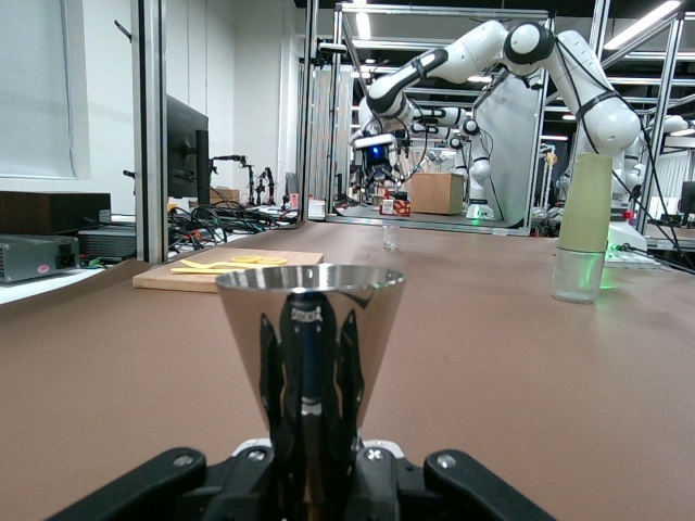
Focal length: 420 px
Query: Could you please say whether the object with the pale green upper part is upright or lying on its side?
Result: It is standing upright on the table.
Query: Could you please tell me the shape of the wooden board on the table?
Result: The wooden board is flat and rectangular.
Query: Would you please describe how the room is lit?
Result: The room is lit by bright, white tube-like lights overhead.
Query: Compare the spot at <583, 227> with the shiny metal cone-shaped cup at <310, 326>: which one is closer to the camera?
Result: The shiny metal cone-shaped cup
